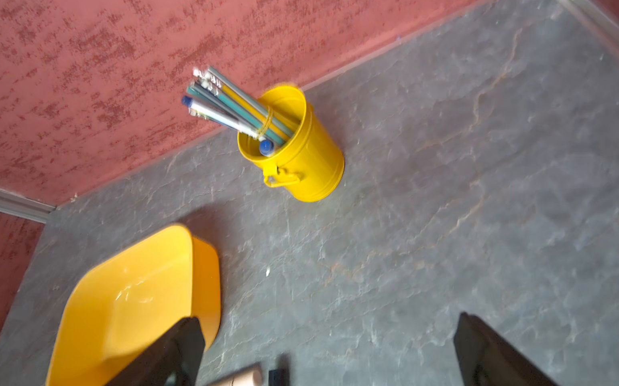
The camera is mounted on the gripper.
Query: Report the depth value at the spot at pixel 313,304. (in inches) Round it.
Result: 13 inches
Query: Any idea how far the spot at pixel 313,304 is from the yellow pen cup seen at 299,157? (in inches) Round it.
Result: 6 inches
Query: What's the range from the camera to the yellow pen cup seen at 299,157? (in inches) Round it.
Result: 12 inches
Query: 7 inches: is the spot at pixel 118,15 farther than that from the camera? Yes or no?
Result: yes
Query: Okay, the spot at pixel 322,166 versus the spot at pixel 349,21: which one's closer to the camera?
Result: the spot at pixel 322,166
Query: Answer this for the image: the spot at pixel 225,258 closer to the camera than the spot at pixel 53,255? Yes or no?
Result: yes
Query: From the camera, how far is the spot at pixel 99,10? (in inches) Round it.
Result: 15 inches
